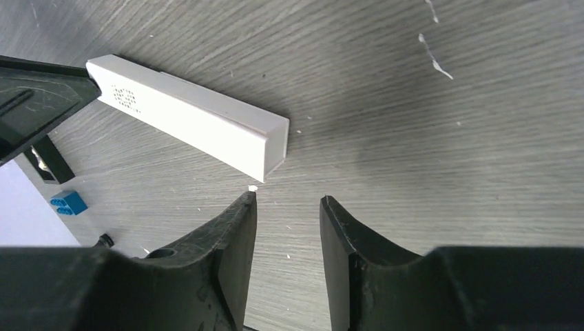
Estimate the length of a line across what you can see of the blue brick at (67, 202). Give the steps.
Physical size ≈ 4.1 cm
Edges: (62, 191), (74, 215)
Size in the image = √((74 - 62)² + (215 - 191)²) = 27 px
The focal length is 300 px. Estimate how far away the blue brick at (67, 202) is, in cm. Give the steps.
Depth = focal length · physical size / size in the image = 300 · 4.1 / 27 = 45.6 cm
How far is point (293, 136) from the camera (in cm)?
17.0
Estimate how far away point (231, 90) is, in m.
0.177
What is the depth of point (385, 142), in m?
0.143
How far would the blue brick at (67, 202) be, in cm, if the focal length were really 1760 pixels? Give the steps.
Depth = focal length · physical size / size in the image = 1760 · 4.1 / 27 = 267.3 cm
